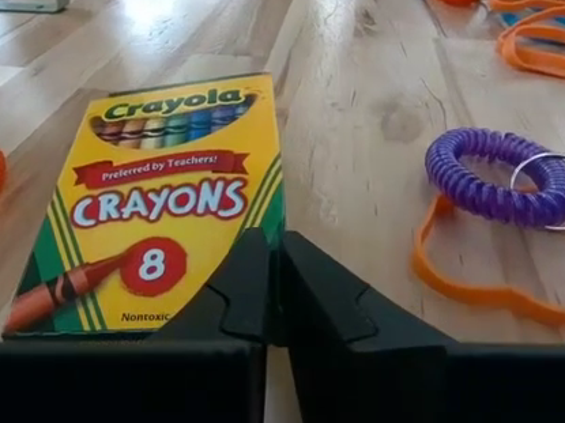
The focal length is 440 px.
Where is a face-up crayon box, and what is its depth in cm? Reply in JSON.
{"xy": [169, 182], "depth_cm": 12.5}
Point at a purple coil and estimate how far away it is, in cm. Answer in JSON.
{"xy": [538, 210], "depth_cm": 11.4}
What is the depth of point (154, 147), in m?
0.138
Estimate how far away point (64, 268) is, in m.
0.109
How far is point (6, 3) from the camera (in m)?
0.337
